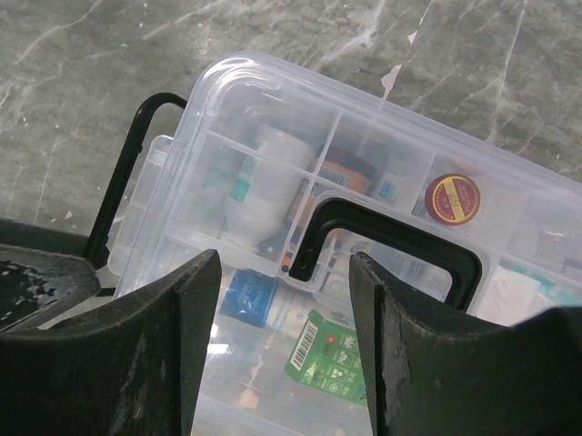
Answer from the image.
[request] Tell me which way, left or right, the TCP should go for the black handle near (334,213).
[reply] right
